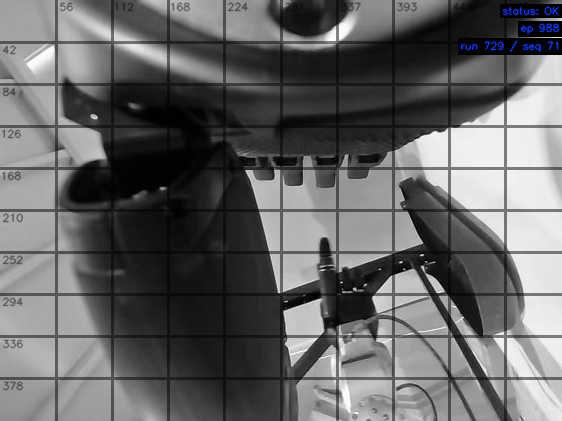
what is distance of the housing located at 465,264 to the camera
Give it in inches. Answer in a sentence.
The distance from the camera to the housing located at 465,264 is 10.5 in.
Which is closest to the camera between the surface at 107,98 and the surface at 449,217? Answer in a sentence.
The surface at 107,98 and the surface at 449,217 differ in depth, and the closer of them is the surface at 107,98.
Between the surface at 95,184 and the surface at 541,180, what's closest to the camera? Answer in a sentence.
Comparing how far the surface at 95,184 and the surface at 541,180 are from the camera, the nearer is the surface at 95,184.
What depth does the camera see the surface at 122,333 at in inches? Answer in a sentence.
The estimated depth of the surface at 122,333 from the camera is 2.1 in.
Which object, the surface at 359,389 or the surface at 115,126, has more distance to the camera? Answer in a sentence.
Of the surface at 359,389 and the surface at 115,126, the one with the larger depth is the surface at 359,389.
